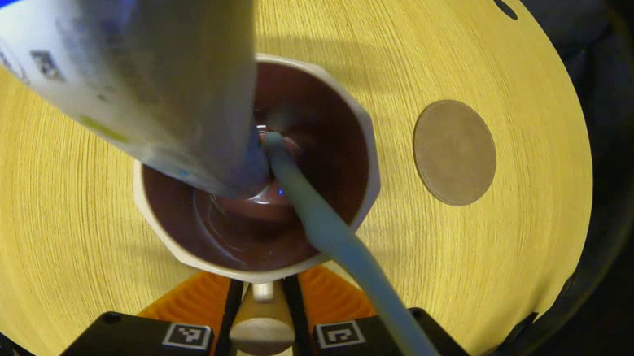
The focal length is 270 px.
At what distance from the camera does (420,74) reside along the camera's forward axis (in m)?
0.237

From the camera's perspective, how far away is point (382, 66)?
228 millimetres

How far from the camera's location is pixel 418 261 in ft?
0.735

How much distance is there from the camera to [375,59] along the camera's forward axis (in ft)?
0.744

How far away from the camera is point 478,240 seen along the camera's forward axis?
0.797 ft

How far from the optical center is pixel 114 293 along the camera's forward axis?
159 mm

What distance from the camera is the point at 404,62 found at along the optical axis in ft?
0.767
